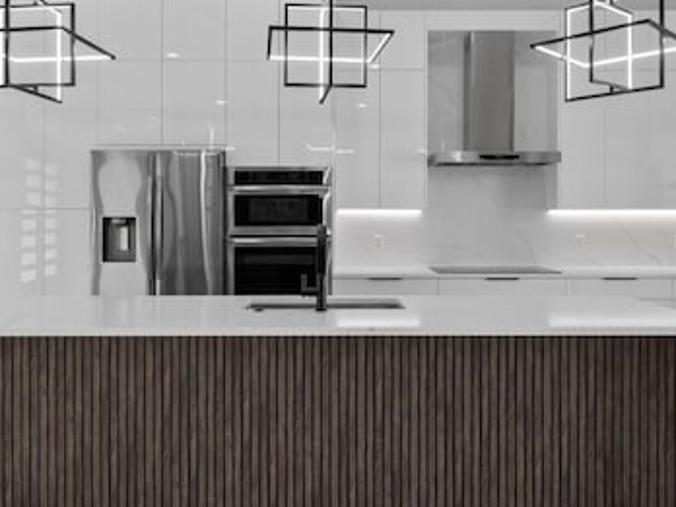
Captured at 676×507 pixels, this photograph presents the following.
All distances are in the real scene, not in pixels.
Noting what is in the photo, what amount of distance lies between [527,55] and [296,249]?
2.18 metres

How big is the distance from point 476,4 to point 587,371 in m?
3.76

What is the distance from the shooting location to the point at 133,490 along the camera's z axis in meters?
3.18

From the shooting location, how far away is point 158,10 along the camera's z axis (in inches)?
216

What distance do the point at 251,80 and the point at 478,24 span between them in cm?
169

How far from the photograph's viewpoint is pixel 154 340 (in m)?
3.19

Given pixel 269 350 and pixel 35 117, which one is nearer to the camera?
pixel 269 350

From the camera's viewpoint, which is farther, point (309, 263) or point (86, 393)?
point (309, 263)

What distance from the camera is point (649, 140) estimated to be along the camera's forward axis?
18.8 feet

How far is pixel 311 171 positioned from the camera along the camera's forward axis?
18.0ft

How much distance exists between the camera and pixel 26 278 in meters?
5.48

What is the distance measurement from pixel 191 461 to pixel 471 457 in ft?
3.70

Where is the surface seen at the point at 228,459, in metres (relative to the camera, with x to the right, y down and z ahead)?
(-0.44, 0.83, 3.19)

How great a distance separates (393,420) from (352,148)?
2.86m

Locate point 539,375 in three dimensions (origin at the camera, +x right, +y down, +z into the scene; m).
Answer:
(0.81, 0.49, 3.20)

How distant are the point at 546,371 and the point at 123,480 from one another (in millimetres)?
1763

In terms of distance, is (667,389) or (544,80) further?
(544,80)

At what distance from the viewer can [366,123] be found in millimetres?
5671

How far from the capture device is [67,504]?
10.4ft

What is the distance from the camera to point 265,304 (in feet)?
11.3

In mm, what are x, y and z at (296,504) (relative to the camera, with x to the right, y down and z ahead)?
(-169, 1009, 3191)
